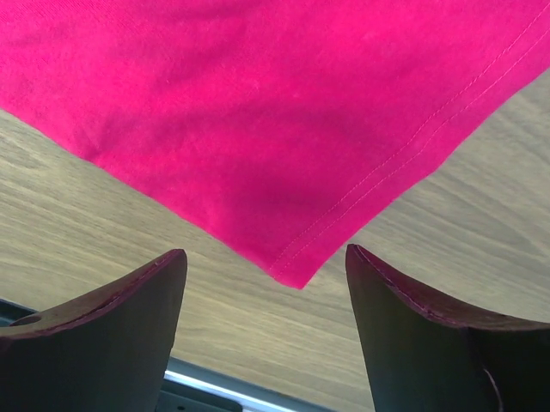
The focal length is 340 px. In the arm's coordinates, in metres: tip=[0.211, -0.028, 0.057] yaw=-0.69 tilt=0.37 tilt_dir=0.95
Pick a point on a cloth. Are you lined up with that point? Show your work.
Cloth: at (276, 120)
Where the gripper would land: (268, 214)
Error right in the image ≈ 0.005 m
Error up in the image ≈ 0.049 m
Image right, in the arm's axes = (cos(yaw), sin(yaw)) = (cos(-0.69), sin(-0.69)) = (0.771, -0.637)
Image up, in the arm's axes = (-sin(yaw), cos(yaw)) = (0.637, 0.771)
Move = error right · image right + error up · image up = 0.005 · (0.771, -0.637) + 0.049 · (0.637, 0.771) = (0.035, 0.035) m
Target = tip + move = (0.211, -0.028) + (0.035, 0.035) = (0.246, 0.007) m
Distance to move = √(0.035² + 0.035²) = 0.049 m
Lined up (within 0.02 m)? 0.049 ≥ 0.02, so no
